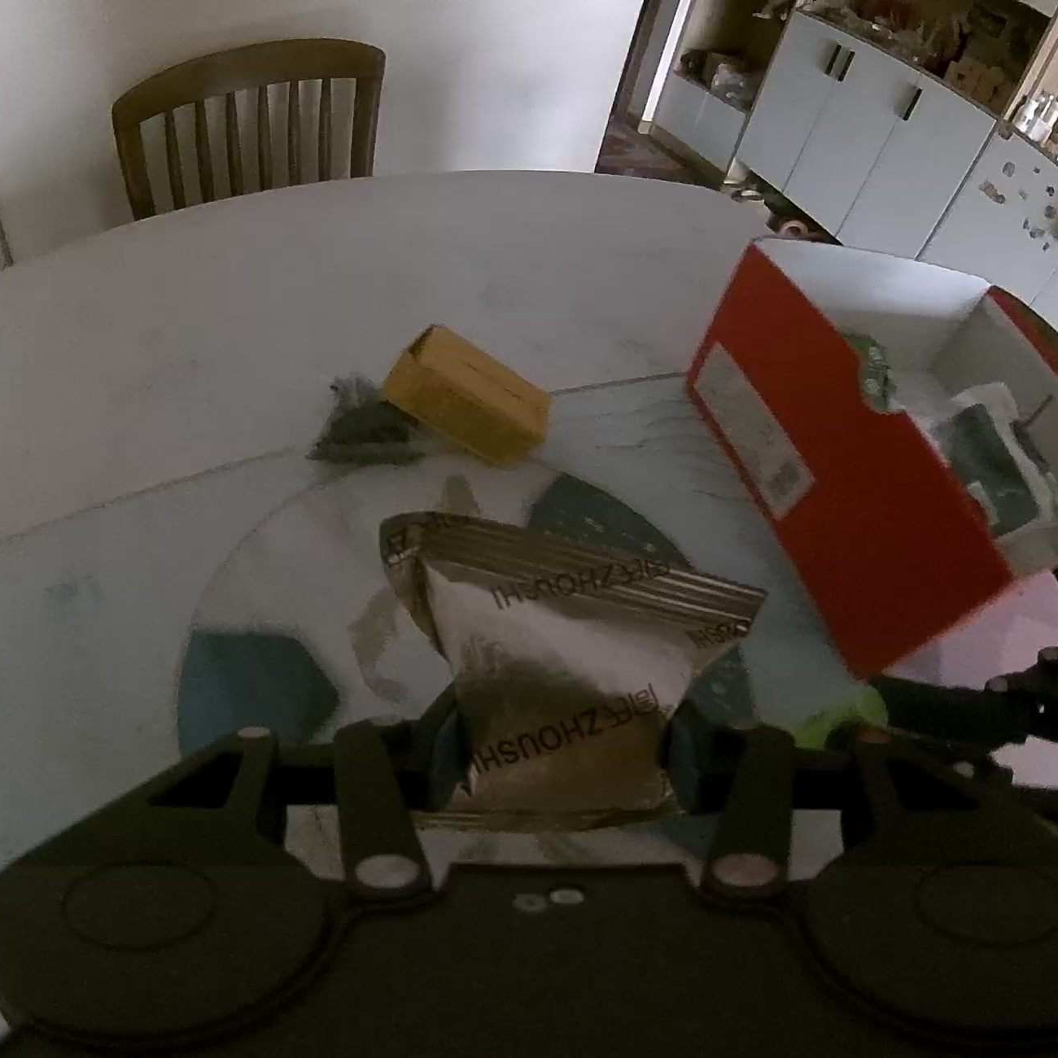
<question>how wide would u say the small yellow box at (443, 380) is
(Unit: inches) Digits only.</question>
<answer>1.6</answer>
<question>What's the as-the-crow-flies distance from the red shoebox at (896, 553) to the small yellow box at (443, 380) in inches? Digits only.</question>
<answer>8.1</answer>
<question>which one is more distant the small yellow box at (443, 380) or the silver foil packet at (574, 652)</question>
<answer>small yellow box</answer>
